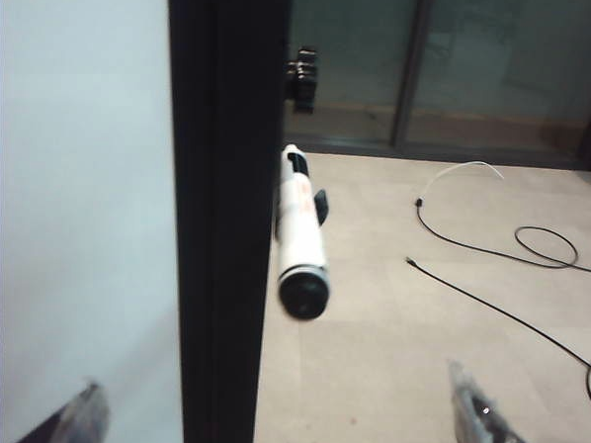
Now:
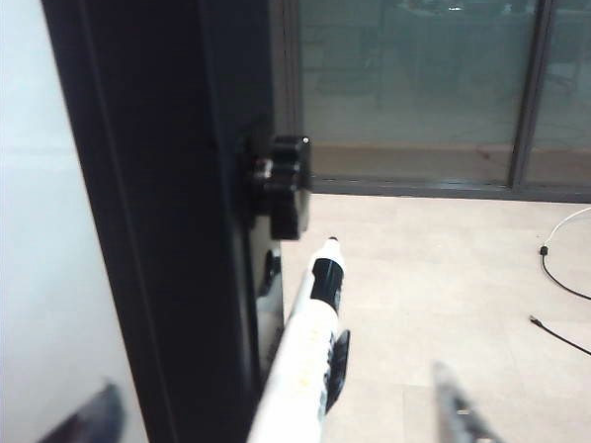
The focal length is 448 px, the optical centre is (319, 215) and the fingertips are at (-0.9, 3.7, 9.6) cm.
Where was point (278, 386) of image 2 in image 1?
[294, 207]
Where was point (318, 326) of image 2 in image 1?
[305, 185]
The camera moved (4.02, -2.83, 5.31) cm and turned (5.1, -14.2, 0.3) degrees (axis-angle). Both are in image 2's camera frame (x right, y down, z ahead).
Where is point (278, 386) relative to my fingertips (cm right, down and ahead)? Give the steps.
In image 1: (294, 207)
Lens distortion: small
With the camera's turn undone = (294, 207) rotated by (-5.1, 14.2, -0.3) degrees = (406, 247)
Shift in y = 247 − 386 = -139 px
Pixels from centre = 247 − 215 = 32 px
Depth = (focal length × move down − pixels from centre × move ahead) ÷ shift = (448 × (-2.83) − 32 × 5.31) ÷ (-139) = (-1267.84 − 169.92) ÷ (-139) = -1437.76 ÷ (-139) = 10.3 cm
Right of the camera = (x − centre x) × depth ÷ focal length = (278 − 319) × 10.3 ÷ 448 = -0.9 cm
Down from the camera = (y − centre y) × depth ÷ focal length = (386 − 215) × 10.3 ÷ 448 = 3.9 cm
From the fingertips = (right, down, depth) − fingertips = (-0.9, 3.9, 10.3) − (-0.9, 3.7, 9.6) = (0.0, 0.2, 0.7) cm
Between the fingers? maybe
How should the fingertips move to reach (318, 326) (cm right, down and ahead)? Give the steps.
In image 1: (305, 185)
Lens distortion: small
With the camera's turn undone = (305, 185) rotated by (-5.1, 14.2, -0.3) degrees = (418, 225)
Shift in y = 225 − 326 = -101 px
Pixels from centre = 225 − 215 = 10 px
Depth = (focal length × move down − pixels from centre × move ahead) ÷ shift = (448 × (-2.83) − 10 × 5.31) ÷ (-101) = (-1267.84 − 53.1) ÷ (-101) = -1320.94 ÷ (-101) = 13.1 cm
Right of the camera = (x − centre x) × depth ÷ focal length = (318 − 319) × 13.1 ÷ 448 = 0.0 cm
Down from the camera = (y − centre y) × depth ÷ focal length = (326 − 215) × 13.1 ÷ 448 = 3.2 cm
From the fingertips = (right, down, depth) − fingertips = (0.0, 3.2, 13.1) − (-0.9, 3.7, 9.6) = (0.9, -0.5, 3.5) cm
Between the fingers? no
